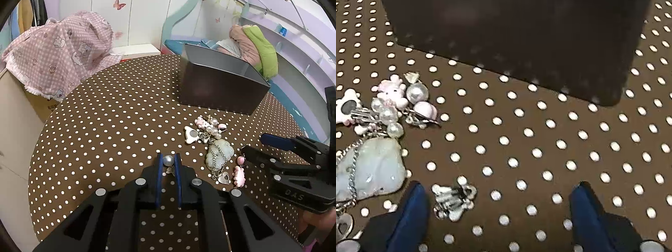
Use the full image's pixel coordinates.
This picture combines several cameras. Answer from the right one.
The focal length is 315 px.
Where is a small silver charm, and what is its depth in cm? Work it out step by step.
Location: (454, 201)
Edges: (434, 201), (475, 198)
Apparent size = √((475 − 434)² + (201 − 198)²) = 41 px
Physical size ≈ 1.7 cm
Distance = focal length × physical size / apparent size = 315 × 1.7 / 41 = 13.1 cm
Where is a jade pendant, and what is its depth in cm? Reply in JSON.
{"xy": [372, 172], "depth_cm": 12.9}
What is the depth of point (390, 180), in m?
0.129
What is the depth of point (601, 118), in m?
0.148
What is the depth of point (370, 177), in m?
0.128
